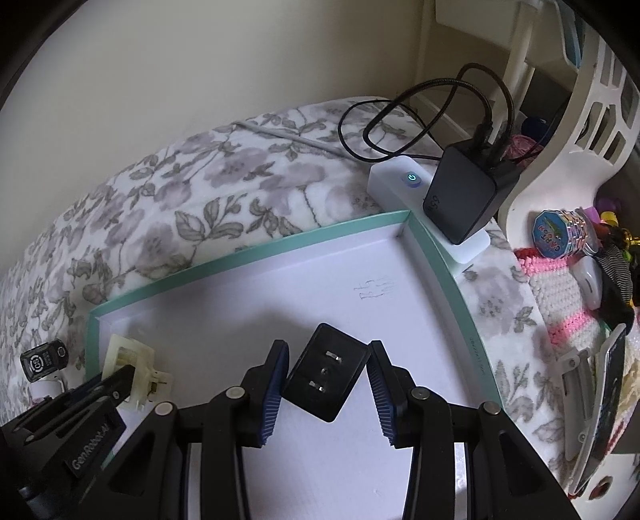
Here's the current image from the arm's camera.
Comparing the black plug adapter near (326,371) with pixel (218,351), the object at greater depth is pixel (218,351).
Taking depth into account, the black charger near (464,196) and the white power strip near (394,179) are 78 mm apart.
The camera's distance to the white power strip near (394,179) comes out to 191 mm.
